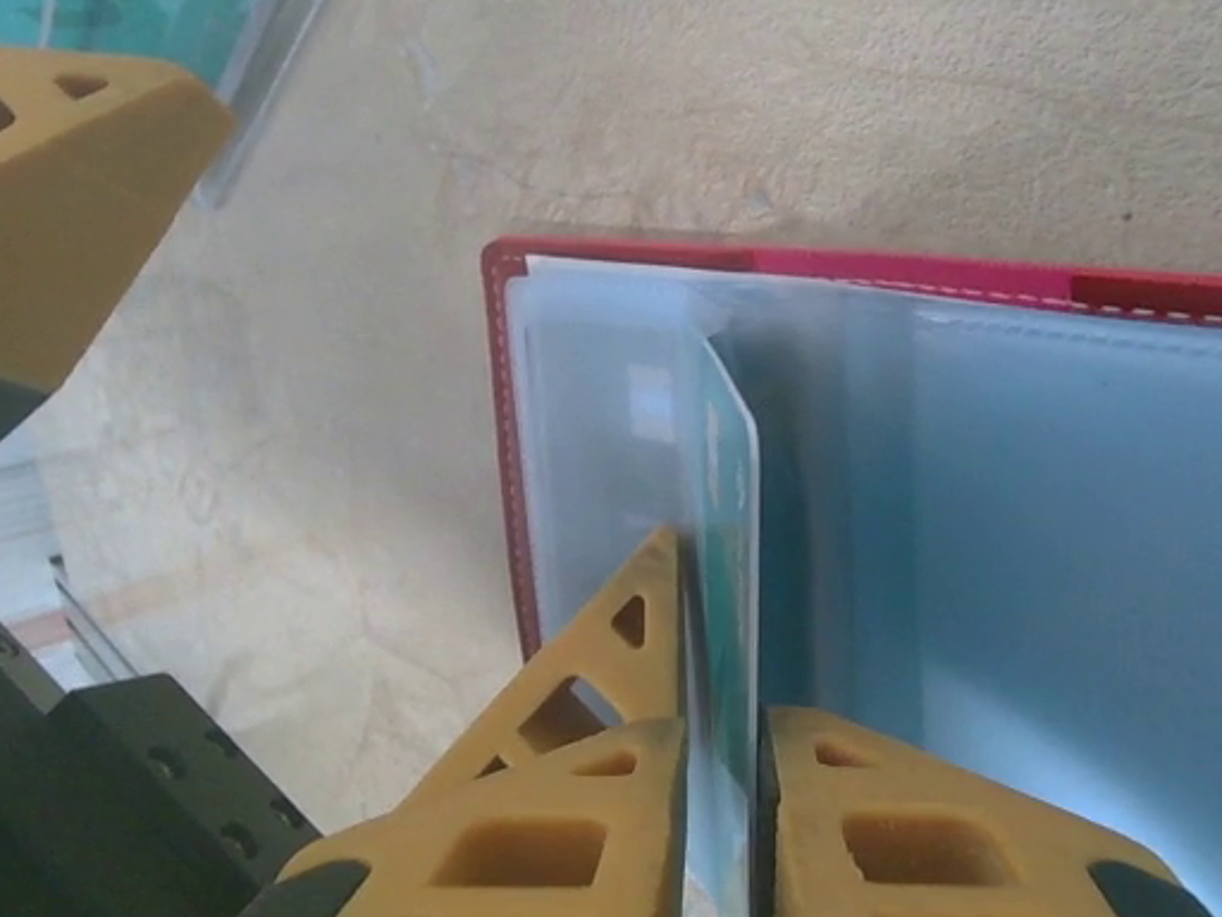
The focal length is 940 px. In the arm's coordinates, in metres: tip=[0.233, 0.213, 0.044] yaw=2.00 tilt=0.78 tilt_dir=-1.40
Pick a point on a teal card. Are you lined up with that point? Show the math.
Teal card: at (729, 469)
Spot straight below the gripper: (893, 648)
Offset right in the picture: about -0.014 m
Offset up in the picture: about 0.023 m
Picture right, in the arm's axes = (cos(yaw), sin(yaw)) = (cos(2.00), sin(2.00)) = (-0.416, 0.909)
Picture up, in the arm's axes = (-sin(yaw), cos(yaw)) = (-0.909, -0.416)
Move = offset right * picture right + offset up * picture up = -0.014 * (-0.416, 0.909) + 0.023 * (-0.909, -0.416) = (-0.015, -0.022) m
New position = tip + move = (0.233, 0.213) + (-0.015, -0.022) = (0.218, 0.191) m
Distance to move = sqrt((-0.015)^2 + (-0.022)^2) = 0.027 m
Lined up (within 0.02 m)? 0.027 >= 0.02, so no
